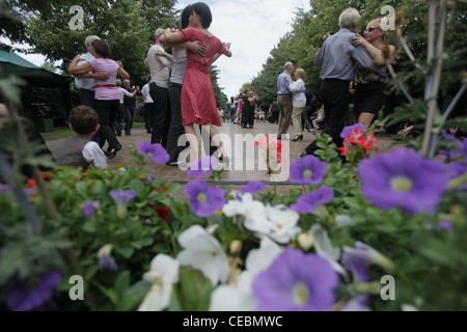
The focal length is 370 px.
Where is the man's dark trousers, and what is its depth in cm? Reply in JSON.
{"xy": [333, 110], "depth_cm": 437.6}
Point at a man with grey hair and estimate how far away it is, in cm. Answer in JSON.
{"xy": [338, 75], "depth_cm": 429.2}
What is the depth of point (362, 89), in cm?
424.9
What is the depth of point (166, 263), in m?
1.617
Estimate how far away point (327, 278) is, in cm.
144.9
